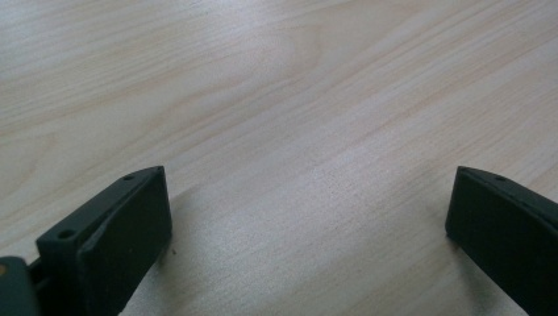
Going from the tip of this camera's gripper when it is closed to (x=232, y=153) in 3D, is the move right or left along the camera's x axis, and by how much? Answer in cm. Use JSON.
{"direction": "left", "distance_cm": 2.8}

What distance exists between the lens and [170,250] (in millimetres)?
99

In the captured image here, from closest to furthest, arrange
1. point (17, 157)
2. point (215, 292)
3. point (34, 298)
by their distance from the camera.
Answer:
point (34, 298)
point (215, 292)
point (17, 157)

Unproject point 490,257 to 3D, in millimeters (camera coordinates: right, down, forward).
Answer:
(53, 25, 71)

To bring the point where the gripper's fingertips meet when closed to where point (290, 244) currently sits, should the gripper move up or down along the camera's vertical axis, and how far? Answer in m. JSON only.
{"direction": "down", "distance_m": 0.023}

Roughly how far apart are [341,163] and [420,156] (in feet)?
0.107

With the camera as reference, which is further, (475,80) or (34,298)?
(475,80)

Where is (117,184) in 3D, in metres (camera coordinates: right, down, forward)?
(-0.042, 0.007, 0.073)

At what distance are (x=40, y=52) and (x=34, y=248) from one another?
97mm

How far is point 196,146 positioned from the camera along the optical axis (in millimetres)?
116

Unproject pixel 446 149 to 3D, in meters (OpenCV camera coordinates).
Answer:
(0.069, -0.004, 0.116)

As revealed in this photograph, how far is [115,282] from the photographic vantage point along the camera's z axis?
61mm

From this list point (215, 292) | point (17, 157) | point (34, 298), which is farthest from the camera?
point (17, 157)

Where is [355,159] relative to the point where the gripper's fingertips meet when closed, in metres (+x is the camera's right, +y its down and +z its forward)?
(0.021, -0.007, 0.001)

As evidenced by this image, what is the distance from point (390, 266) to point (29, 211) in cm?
13.2

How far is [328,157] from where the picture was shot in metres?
0.115

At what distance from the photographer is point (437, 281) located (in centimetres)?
9.6

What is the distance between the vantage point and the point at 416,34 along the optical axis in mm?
144

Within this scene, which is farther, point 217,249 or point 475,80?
point 475,80

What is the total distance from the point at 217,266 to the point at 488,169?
11.1 cm

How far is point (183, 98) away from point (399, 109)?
0.312ft

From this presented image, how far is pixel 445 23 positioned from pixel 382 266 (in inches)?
5.12

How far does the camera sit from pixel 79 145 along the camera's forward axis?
116 millimetres

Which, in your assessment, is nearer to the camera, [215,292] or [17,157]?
[215,292]

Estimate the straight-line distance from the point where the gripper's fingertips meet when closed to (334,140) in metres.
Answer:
0.021

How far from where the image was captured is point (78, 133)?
0.118m

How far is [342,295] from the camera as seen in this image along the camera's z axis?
0.307ft
